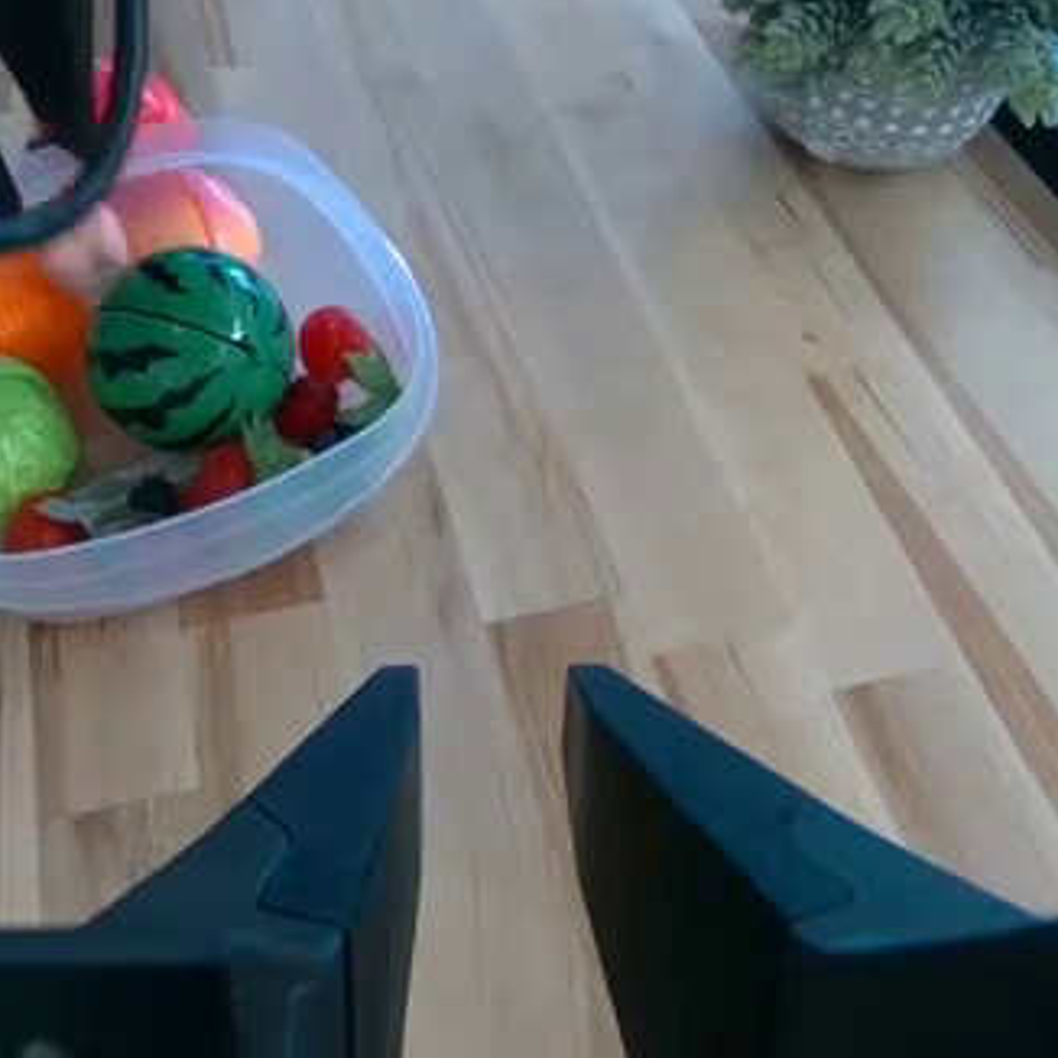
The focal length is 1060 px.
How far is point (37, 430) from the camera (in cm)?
30.0
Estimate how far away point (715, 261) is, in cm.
40.5
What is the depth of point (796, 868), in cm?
6.5
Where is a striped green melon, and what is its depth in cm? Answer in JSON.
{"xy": [196, 329], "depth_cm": 28.8}
